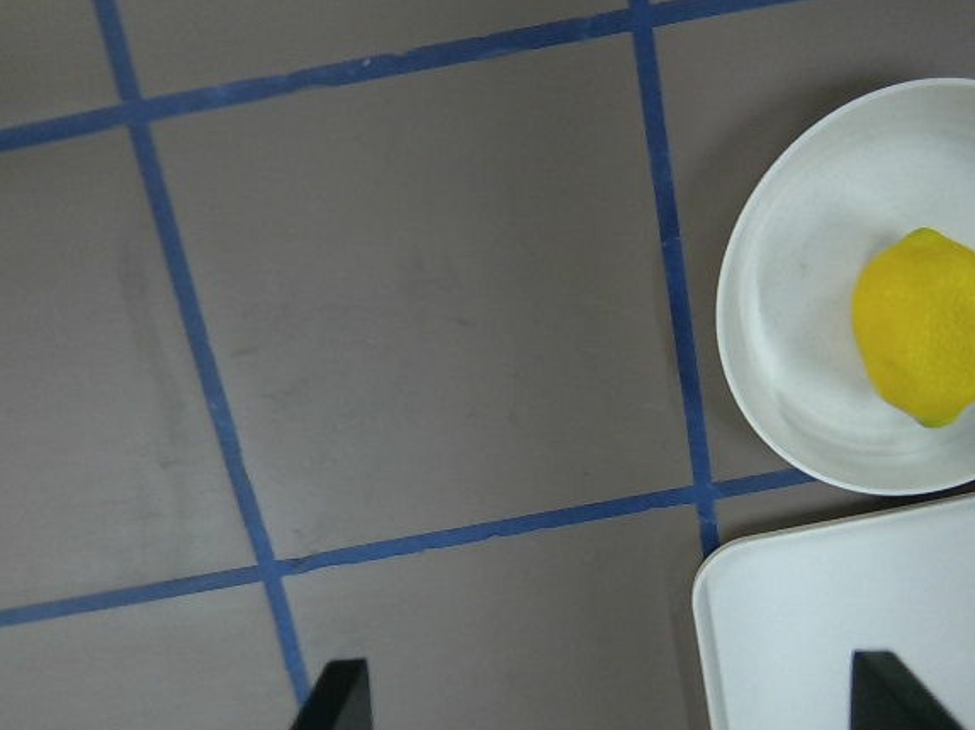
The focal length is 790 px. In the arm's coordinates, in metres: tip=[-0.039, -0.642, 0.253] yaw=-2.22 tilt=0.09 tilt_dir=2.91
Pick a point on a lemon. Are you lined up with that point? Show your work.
Lemon: at (926, 296)
Where the gripper would land: (551, 403)
Offset right in the picture ≈ 0.163 m
Offset up in the picture ≈ 0.057 m
Picture right, in the arm's axes = (cos(yaw), sin(yaw)) = (cos(-2.22), sin(-2.22)) = (-0.605, -0.797)
Picture up, in the arm's axes = (-sin(yaw), cos(yaw)) = (0.797, -0.605)
Move = offset right × picture right + offset up × picture up = 0.163 × (-0.605, -0.797) + 0.057 × (0.797, -0.605) = (-0.053, -0.164) m
Goal = tip + move = (-0.039, -0.642) + (-0.053, -0.164) = (-0.092, -0.806) m
Length of the move = √((-0.053)² + (-0.164)²) = 0.172 m
Lined up (within 0.02 m)? 0.172 ≥ 0.02, so no
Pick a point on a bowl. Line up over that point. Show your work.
Bowl: at (972, 160)
Where the gripper would land: (551, 403)
Offset right in the picture ≈ 0.206 m
Offset up in the picture ≈ 0.119 m
Picture right, in the arm's axes = (cos(yaw), sin(yaw)) = (cos(-2.22), sin(-2.22)) = (-0.605, -0.797)
Picture up, in the arm's axes = (-sin(yaw), cos(yaw)) = (0.797, -0.605)
Move = offset right × picture right + offset up × picture up = 0.206 × (-0.605, -0.797) + 0.119 × (0.797, -0.605) = (-0.030, -0.236) m
Goal = tip + move = (-0.039, -0.642) + (-0.030, -0.236) = (-0.069, -0.878) m
Length of the move = √((-0.030)² + (-0.236)²) = 0.238 m
Lined up to begin with (within 0.02 m)? 0.238 ≥ 0.02, so no
